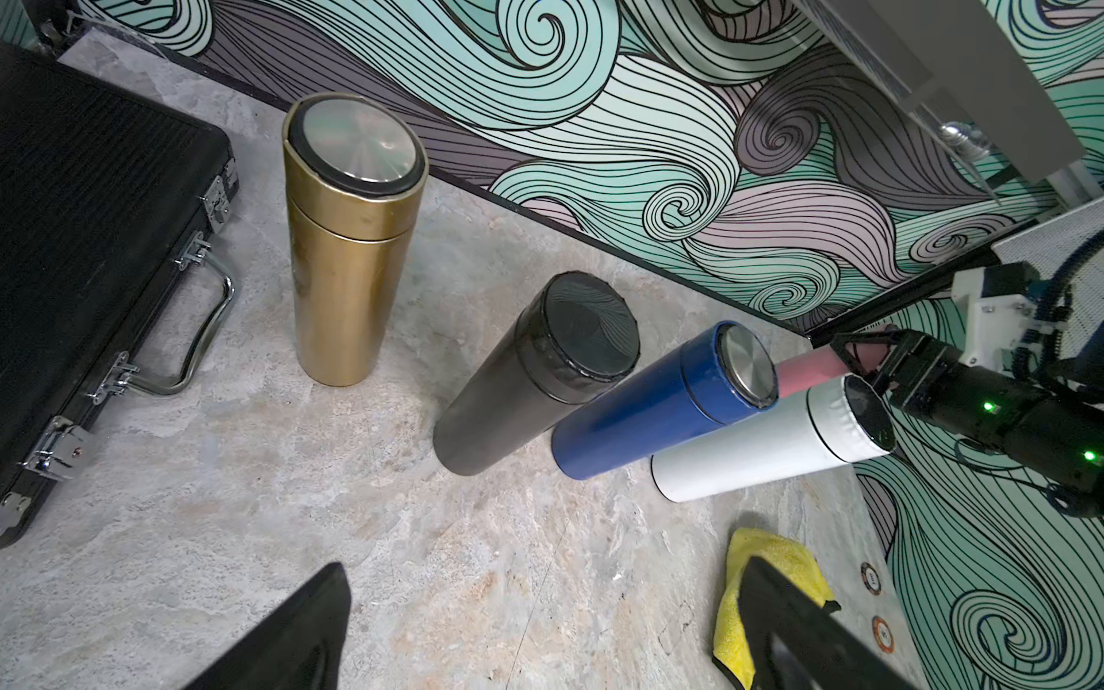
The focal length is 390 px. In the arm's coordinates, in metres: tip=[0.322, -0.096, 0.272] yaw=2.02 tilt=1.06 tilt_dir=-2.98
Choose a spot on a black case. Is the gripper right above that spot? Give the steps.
Black case: pixel (112, 166)
Spot straight below the gripper: (389, 586)
Offset right in the image ~ -0.244 m
Offset up in the image ~ 0.242 m
Image right, in the arm's axes = (cos(yaw), sin(yaw)) = (cos(2.02), sin(2.02)) = (-0.434, 0.901)
Image up, in the arm's axes = (-sin(yaw), cos(yaw)) = (-0.901, -0.434)
Move = offset right * image right + offset up * image up = -0.244 * (-0.434, 0.901) + 0.242 * (-0.901, -0.434) = (-0.112, -0.325) m
Goal = tip + move = (0.322, -0.096) + (-0.112, -0.325) = (0.210, -0.421) m
Distance to move = sqrt((-0.112)**2 + (-0.325)**2) = 0.344 m
Lined up (within 0.02 m)? 0.344 >= 0.02, so no
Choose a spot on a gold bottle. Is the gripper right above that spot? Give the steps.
Gold bottle: pixel (354, 154)
Spot straight below the gripper: (389, 586)
Offset right in the image ~ -0.077 m
Offset up in the image ~ 0.159 m
Image right, in the arm's axes = (cos(yaw), sin(yaw)) = (cos(2.02), sin(2.02)) = (-0.434, 0.901)
Image up, in the arm's axes = (-sin(yaw), cos(yaw)) = (-0.901, -0.434)
Move = offset right * image right + offset up * image up = -0.077 * (-0.434, 0.901) + 0.159 * (-0.901, -0.434) = (-0.110, -0.138) m
Goal = tip + move = (0.322, -0.096) + (-0.110, -0.138) = (0.212, -0.234) m
Distance to move = sqrt((-0.110)**2 + (-0.138)**2) = 0.176 m
Lined up (within 0.02 m)? 0.176 >= 0.02, so no
